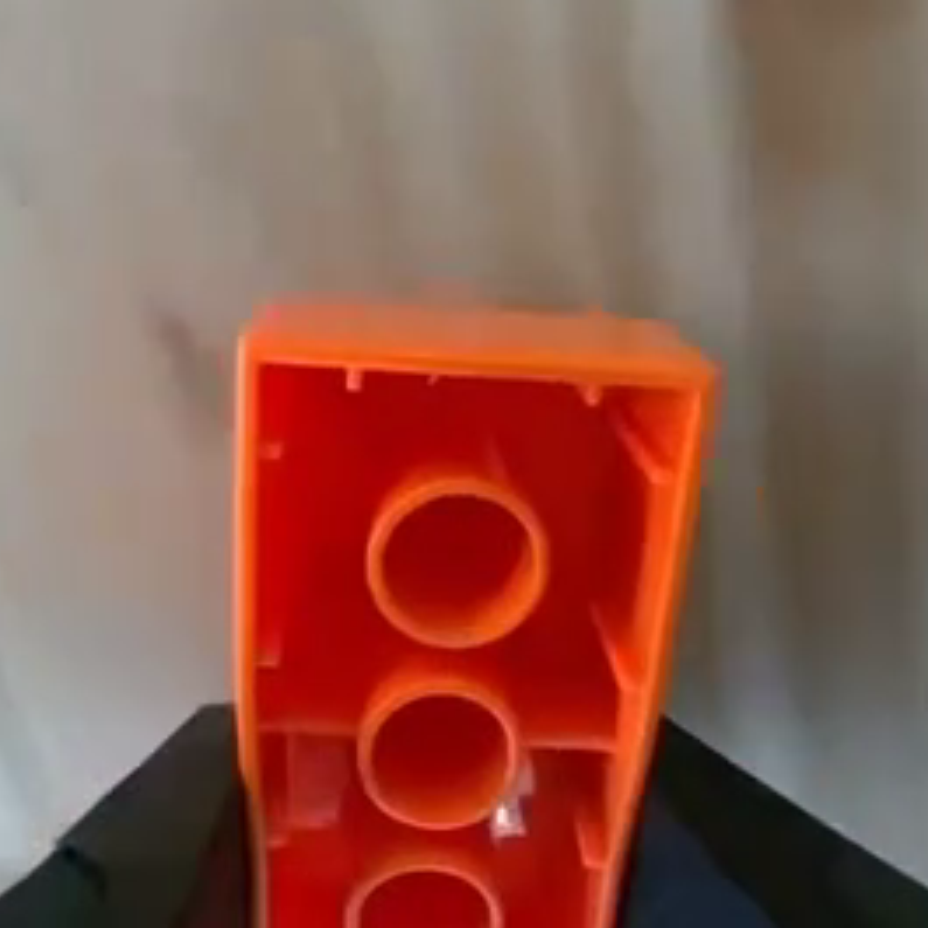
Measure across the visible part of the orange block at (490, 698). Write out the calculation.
Physical size ≈ 3.0 cm
Opposite edges: (237, 685), (657, 707)
Size in pixels = sqrt((657 - 237)^2 + (707 - 685)^2) = 421 px
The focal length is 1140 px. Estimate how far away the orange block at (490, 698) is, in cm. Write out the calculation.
Depth = focal length * physical size / size in pixels = 1140 * 3.0 / 421 = 8.1 cm
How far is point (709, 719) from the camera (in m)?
0.112
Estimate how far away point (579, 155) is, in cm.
9.8
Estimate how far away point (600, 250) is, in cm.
10.1
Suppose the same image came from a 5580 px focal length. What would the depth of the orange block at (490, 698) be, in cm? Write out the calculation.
Depth = focal length * physical size / size in pixels = 5580 * 3.0 / 421 = 39.8 cm
